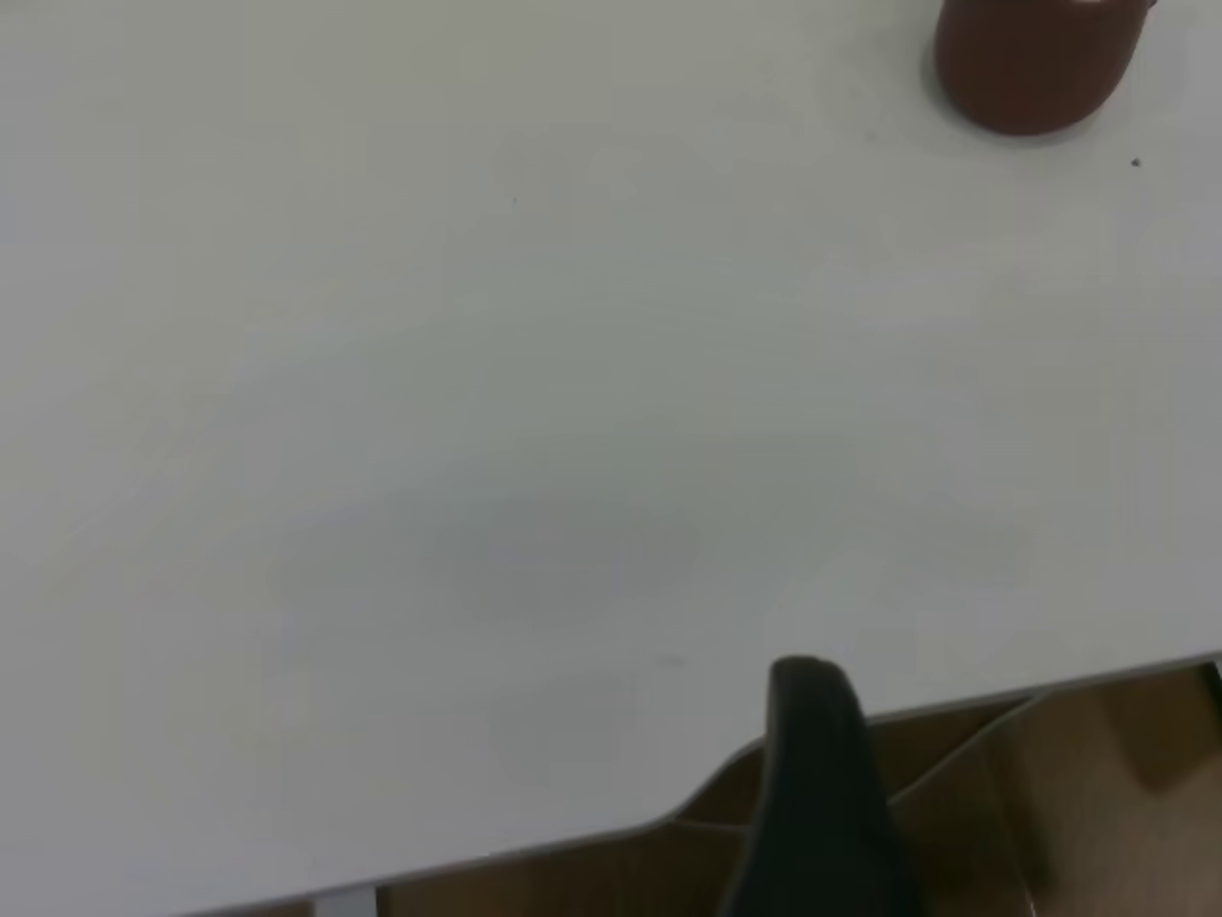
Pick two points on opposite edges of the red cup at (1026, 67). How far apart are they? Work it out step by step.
True size ≈ 8.7 cm
Opposite edges: (936, 67), (1127, 67)
Apparent size = 1127 - 936 = 191 px
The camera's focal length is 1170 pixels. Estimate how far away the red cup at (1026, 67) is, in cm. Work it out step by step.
Distance from the camera = focal length · true size / apparent size = 1170 · 8.7 / 191 = 53.3 cm
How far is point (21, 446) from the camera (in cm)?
51.0
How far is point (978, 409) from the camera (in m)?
0.520
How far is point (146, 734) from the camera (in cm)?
45.6
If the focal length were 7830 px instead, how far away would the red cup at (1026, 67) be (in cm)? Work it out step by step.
Distance from the camera = focal length · true size / apparent size = 7830 · 8.7 / 191 = 356.7 cm
